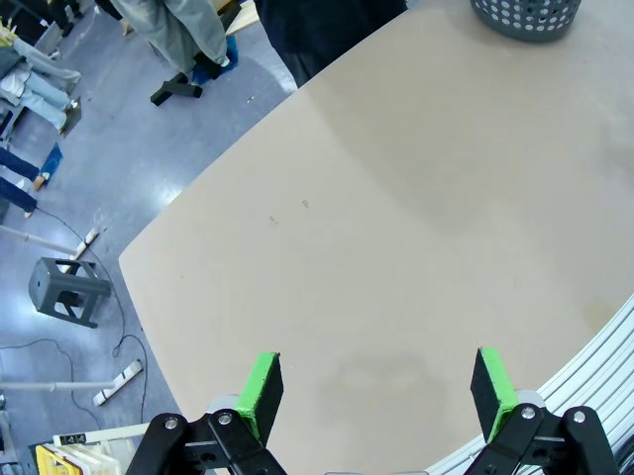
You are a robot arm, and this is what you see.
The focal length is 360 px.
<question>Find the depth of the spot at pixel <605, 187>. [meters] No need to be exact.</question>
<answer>About 0.37 meters</answer>
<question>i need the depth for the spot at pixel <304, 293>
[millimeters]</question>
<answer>About 496 millimeters</answer>
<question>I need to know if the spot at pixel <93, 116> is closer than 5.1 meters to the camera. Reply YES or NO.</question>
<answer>YES</answer>
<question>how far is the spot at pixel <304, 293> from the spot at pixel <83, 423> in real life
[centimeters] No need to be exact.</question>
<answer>About 223 centimeters</answer>
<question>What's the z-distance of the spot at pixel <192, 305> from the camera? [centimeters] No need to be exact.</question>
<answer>About 56 centimeters</answer>
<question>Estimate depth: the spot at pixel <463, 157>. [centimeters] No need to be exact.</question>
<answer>About 46 centimeters</answer>
